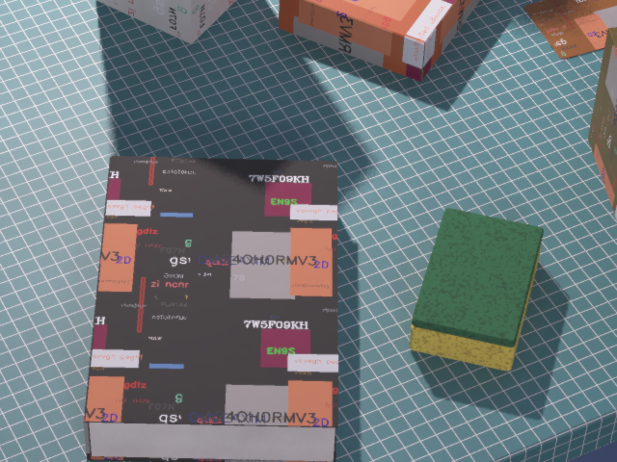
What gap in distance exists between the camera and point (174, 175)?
3.836ft

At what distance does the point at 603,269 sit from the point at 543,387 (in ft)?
0.31

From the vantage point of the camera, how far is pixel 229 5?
1316 millimetres

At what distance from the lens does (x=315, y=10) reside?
127.7 cm

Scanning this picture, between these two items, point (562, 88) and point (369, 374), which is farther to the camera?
point (562, 88)

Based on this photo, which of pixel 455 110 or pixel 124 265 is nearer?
pixel 124 265

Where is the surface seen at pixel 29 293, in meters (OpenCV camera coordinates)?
(-0.156, 0.035, 1.152)

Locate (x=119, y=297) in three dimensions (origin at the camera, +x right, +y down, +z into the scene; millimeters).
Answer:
(-102, 36, 1107)

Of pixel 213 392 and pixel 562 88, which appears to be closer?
pixel 213 392

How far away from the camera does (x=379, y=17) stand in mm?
1266

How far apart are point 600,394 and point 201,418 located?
0.22m

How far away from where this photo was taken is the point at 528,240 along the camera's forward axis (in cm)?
115.3

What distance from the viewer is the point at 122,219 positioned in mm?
1145

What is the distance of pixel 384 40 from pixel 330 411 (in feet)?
0.97

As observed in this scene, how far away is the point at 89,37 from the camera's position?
4.249ft

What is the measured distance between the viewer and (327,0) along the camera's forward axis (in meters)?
1.28

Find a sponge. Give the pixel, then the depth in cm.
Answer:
(476, 289), 112.7 cm

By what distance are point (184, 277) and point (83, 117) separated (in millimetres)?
173
